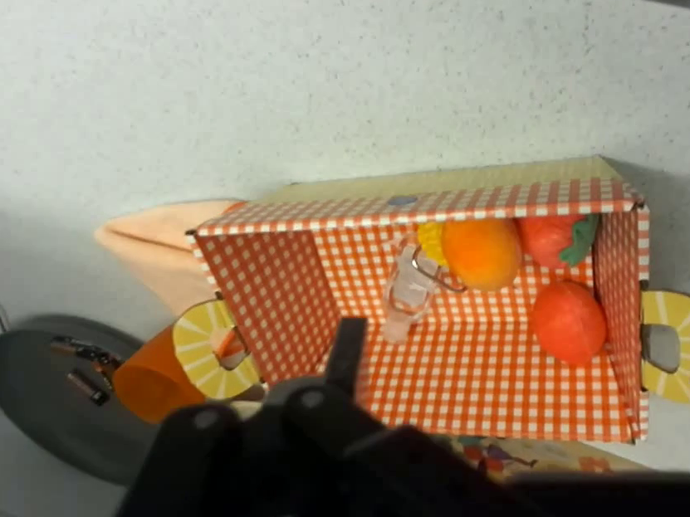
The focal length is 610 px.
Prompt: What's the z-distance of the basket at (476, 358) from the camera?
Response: About 454 millimetres.

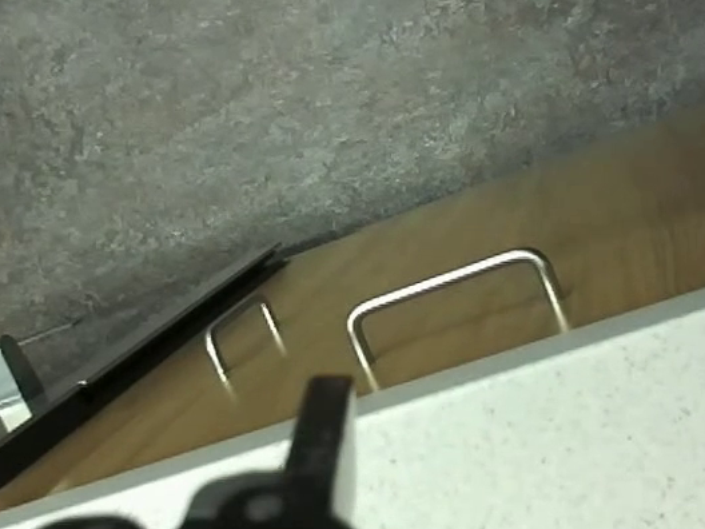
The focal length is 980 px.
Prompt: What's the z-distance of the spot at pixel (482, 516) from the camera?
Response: About 384 millimetres.

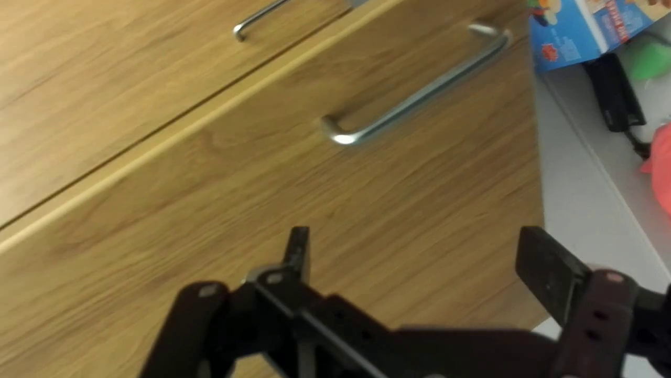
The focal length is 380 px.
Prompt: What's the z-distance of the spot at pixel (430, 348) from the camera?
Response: About 88 millimetres.

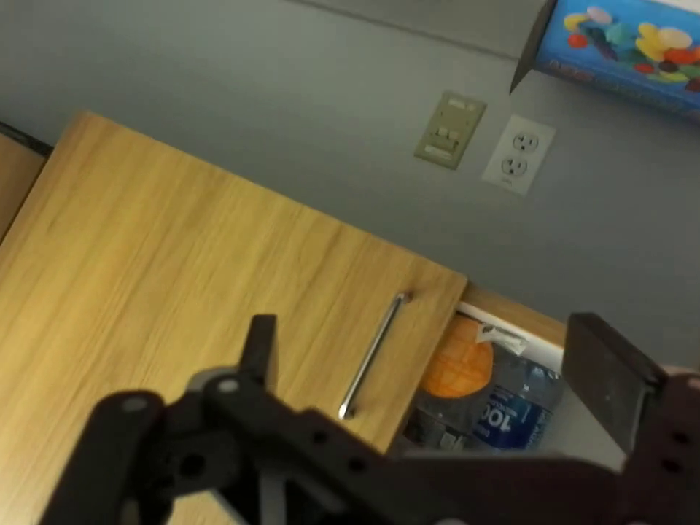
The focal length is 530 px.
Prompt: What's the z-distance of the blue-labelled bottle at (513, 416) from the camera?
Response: About 551 millimetres.

